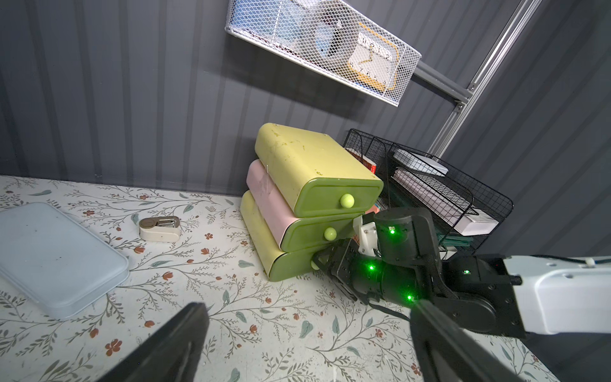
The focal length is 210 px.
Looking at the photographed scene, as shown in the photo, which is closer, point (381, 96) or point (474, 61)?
point (381, 96)

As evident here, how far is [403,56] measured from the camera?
46.0cm

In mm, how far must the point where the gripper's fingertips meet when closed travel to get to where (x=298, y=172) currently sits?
244

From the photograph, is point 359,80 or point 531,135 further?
point 531,135

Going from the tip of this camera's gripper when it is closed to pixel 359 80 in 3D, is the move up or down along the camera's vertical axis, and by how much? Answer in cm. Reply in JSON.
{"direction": "up", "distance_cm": 26.7}

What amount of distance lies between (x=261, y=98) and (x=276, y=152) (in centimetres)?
21.4

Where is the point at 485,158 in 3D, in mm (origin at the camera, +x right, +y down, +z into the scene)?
(582, -98, 691)

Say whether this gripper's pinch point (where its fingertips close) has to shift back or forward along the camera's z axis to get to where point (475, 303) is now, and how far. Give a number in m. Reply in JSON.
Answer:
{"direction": "forward", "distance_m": 0.129}

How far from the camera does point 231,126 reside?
0.531m

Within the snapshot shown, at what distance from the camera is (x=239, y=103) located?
1.671ft

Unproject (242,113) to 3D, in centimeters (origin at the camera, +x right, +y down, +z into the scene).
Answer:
(-15.3, -17.6, 52.5)

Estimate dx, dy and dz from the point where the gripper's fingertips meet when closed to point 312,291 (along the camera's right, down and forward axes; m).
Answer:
(0.015, 0.141, 0.338)

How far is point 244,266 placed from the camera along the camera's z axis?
1.389 ft

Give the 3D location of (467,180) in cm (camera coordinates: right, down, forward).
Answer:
(55.0, -3.0, 72.6)

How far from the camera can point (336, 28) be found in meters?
0.394

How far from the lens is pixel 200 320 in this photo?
91mm

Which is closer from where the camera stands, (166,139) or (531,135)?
(166,139)

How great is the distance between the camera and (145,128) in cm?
46.9

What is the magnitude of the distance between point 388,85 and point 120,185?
2.177 feet

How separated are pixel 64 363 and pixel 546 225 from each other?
959mm

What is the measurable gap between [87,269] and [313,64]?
46.6 cm

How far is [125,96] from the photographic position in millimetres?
429

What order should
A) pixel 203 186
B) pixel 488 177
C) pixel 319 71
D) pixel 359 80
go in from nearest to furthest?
pixel 319 71, pixel 359 80, pixel 203 186, pixel 488 177

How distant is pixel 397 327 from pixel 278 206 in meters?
0.337

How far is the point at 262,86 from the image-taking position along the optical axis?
50.7cm

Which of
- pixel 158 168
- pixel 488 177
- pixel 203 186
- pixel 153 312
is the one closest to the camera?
pixel 153 312

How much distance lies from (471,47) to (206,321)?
0.902 metres
